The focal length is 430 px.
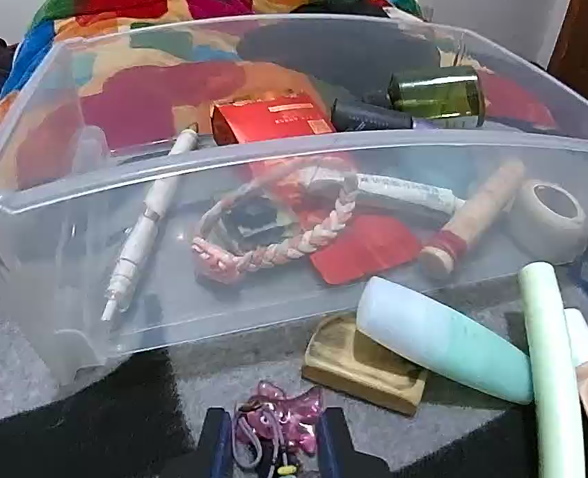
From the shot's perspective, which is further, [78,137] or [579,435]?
[78,137]

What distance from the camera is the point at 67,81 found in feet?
0.615

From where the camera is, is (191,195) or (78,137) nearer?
(191,195)

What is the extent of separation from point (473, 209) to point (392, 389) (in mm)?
65

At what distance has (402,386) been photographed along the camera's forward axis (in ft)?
0.398

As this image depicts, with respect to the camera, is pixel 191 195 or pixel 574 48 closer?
pixel 191 195

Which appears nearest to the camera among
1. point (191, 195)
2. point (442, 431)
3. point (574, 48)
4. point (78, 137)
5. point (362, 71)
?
point (191, 195)

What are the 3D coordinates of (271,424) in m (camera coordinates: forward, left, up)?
(0.116, 0.006, -0.053)

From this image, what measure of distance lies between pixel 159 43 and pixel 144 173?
0.502 feet

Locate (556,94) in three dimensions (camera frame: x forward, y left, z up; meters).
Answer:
(0.193, -0.141, 0.085)

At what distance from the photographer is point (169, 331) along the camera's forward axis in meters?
0.133

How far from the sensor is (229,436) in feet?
0.338

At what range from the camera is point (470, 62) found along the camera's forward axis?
25.4 cm

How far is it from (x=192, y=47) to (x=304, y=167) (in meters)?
0.152

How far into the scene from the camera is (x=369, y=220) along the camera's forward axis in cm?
12.4

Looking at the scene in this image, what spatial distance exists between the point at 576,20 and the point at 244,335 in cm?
247.9

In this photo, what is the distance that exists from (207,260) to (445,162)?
0.237 ft

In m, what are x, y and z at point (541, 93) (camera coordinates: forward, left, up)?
(0.204, -0.138, 0.088)

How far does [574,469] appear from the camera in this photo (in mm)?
92

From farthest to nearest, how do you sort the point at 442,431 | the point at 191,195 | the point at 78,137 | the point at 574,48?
the point at 574,48 → the point at 78,137 → the point at 442,431 → the point at 191,195

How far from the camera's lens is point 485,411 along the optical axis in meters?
0.125

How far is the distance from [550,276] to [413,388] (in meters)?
0.069

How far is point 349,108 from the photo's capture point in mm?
225
